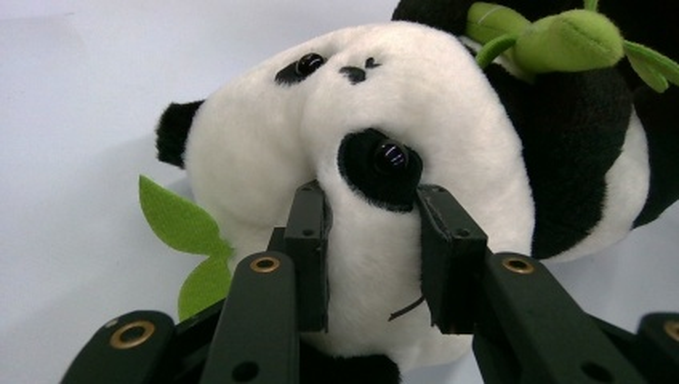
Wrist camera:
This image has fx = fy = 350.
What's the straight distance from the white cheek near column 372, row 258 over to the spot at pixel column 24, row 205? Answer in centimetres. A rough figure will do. Roughly 15 centimetres
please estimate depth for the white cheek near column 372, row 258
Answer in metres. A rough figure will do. Roughly 0.09 metres
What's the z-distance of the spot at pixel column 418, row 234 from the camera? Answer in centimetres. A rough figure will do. Roughly 9 centimetres
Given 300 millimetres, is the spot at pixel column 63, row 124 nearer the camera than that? Yes
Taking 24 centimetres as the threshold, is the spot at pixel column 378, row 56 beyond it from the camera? No
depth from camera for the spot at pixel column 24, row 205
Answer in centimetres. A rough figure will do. Roughly 15 centimetres
